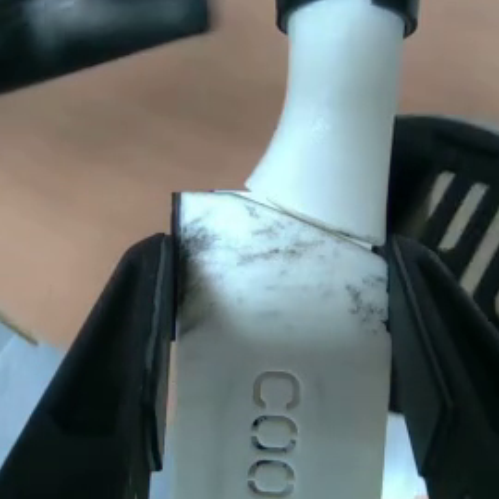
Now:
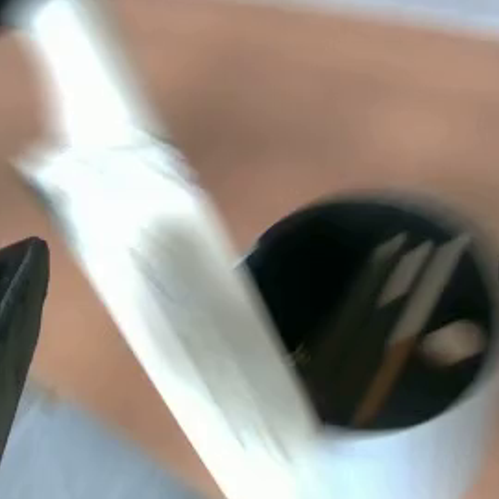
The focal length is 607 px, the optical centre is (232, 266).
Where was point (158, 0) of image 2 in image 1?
out of view
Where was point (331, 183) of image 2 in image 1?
hidden
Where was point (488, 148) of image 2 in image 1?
out of view
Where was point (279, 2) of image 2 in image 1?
out of view
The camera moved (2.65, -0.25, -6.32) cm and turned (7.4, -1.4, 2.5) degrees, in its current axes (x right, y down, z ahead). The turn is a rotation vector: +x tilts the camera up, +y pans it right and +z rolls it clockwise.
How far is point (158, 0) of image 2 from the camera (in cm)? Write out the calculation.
Match in image 1: out of view, so can't triangulate
Depth ≈ 96.7 cm
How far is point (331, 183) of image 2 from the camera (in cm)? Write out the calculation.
Match in image 1: hidden, so can't triangulate
Depth ≈ 67.1 cm
